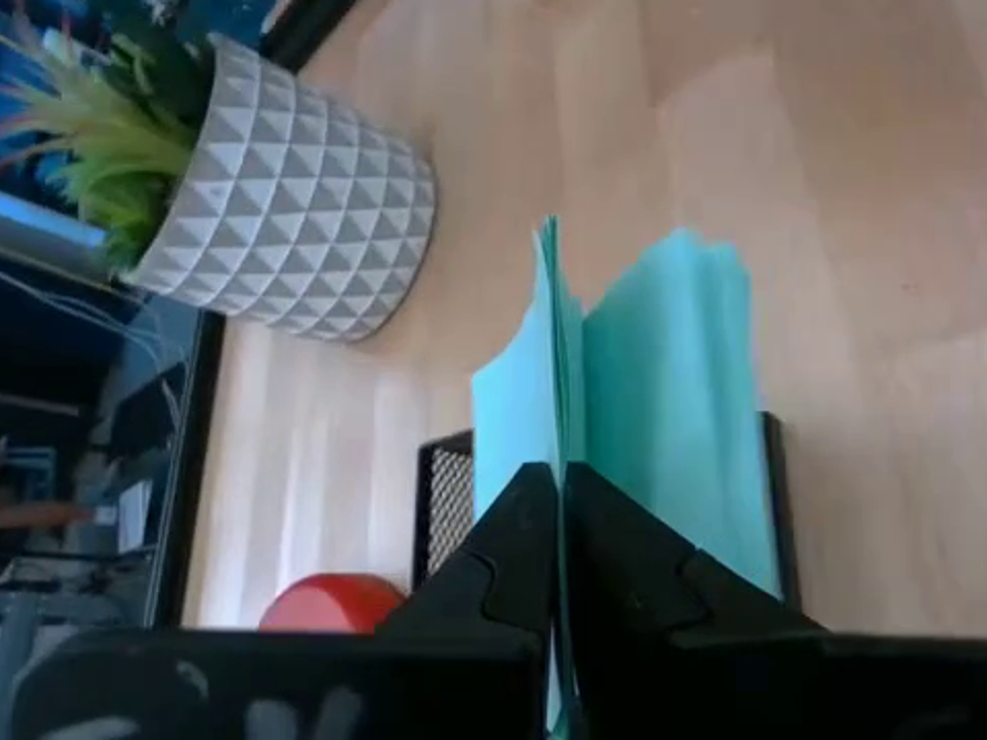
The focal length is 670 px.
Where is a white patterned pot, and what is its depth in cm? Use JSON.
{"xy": [288, 247], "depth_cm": 31.2}
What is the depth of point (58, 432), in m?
3.286
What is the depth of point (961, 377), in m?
0.161
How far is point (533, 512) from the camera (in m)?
0.083
